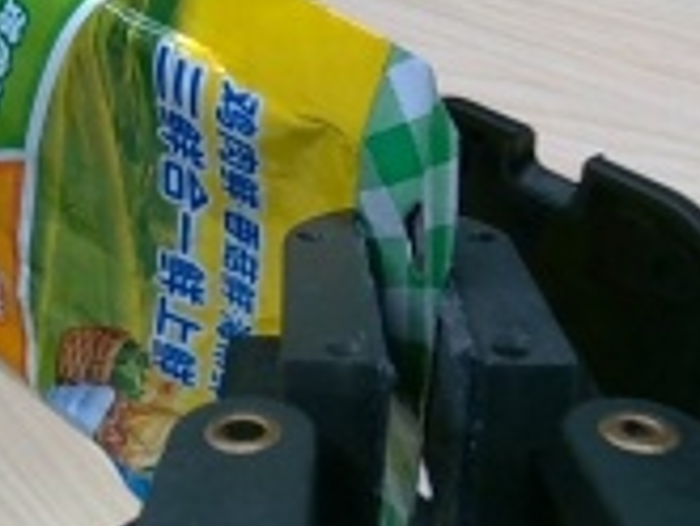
Is the spot at [239, 226] nearer the camera than the spot at [303, 434] is? Yes or no?
no
how far away is the spot at [443, 201] from the bag at [48, 120]
Round it.
8 centimeters
Tell me the distance from the viewpoint to the bag at [48, 120]. Round it.
14 centimeters
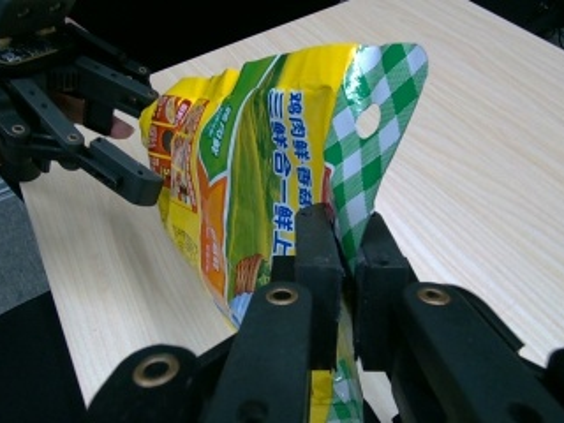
Is the spot at [37, 147] nearer the camera than the bag at [254, 166] is? Yes or no?
no
how far away is the spot at [37, 147] from the bag at [254, 166]
Round it.
12 centimeters
Tell me the distance from the viewpoint to the spot at [360, 323]. Round it.
8 centimeters
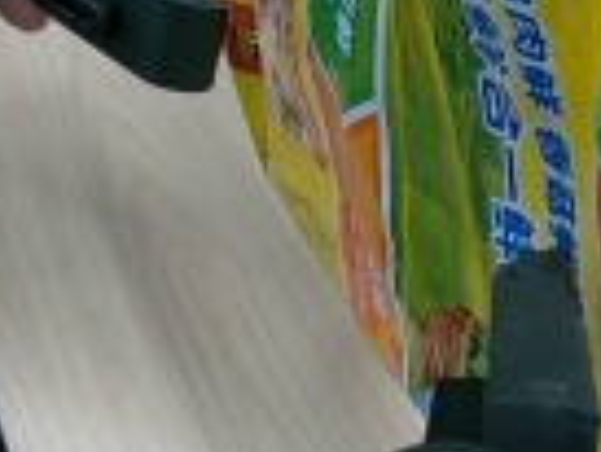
Is the spot at [348, 2] nearer the camera than the spot at [331, 309] is? Yes or no?
yes
how far away is the spot at [313, 322] from the spot at [98, 370]
Round it.
7 centimeters
Tell me the distance from the viewpoint to the spot at [414, 318]. Round it.
17 centimeters
